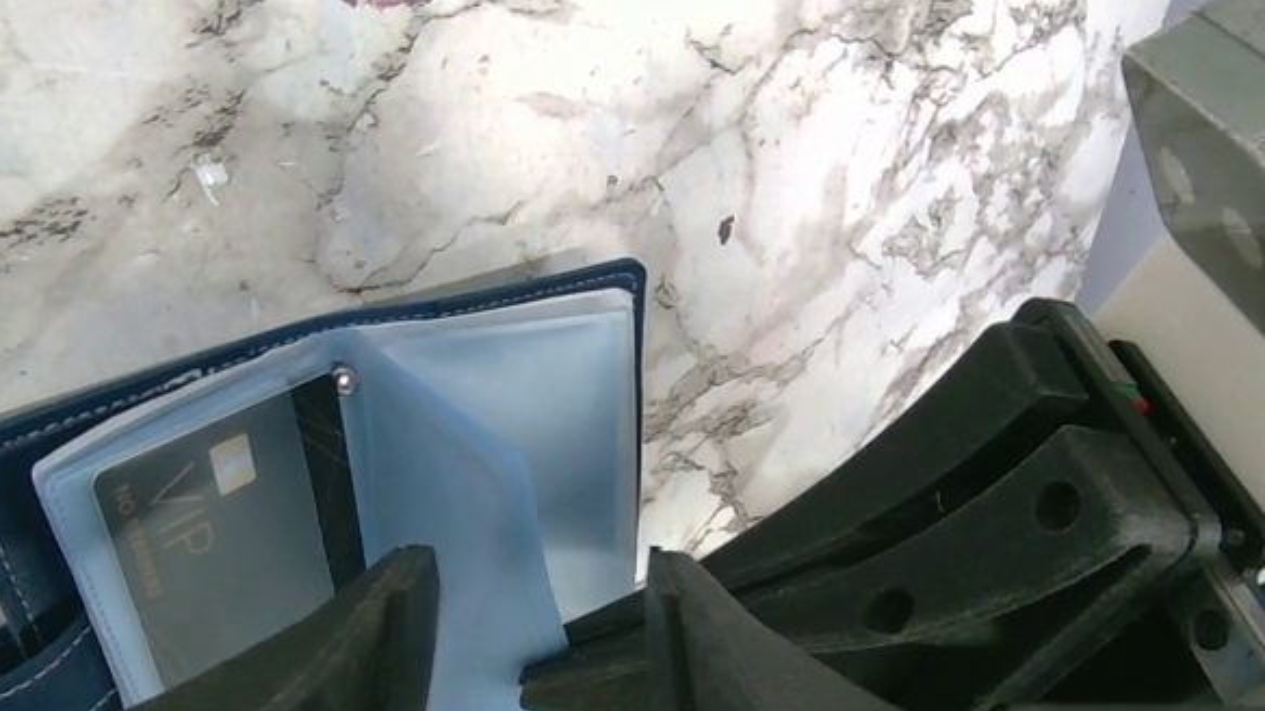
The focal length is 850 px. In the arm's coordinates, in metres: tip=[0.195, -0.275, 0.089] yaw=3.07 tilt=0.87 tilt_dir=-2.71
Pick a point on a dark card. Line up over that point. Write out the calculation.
Dark card: at (232, 525)
Spot straight below the gripper: (340, 451)
Gap right in the picture ≈ -0.028 m
Gap up in the picture ≈ -0.006 m
Picture right, in the arm's axes = (cos(yaw), sin(yaw)) = (cos(3.07), sin(3.07)) = (-0.997, 0.072)
Picture up, in the arm's axes = (-sin(yaw), cos(yaw)) = (-0.072, -0.997)
Move = gap right * picture right + gap up * picture up = -0.028 * (-0.997, 0.072) + (-0.006) * (-0.072, -0.997) = (0.028, 0.004) m
Goal = tip + move = (0.195, -0.275) + (0.028, 0.004) = (0.223, -0.271) m
Length of the move = sqrt(0.028^2 + 0.004^2) = 0.028 m
Lined up before the move (within 0.02 m)? 0.028 >= 0.02, so no
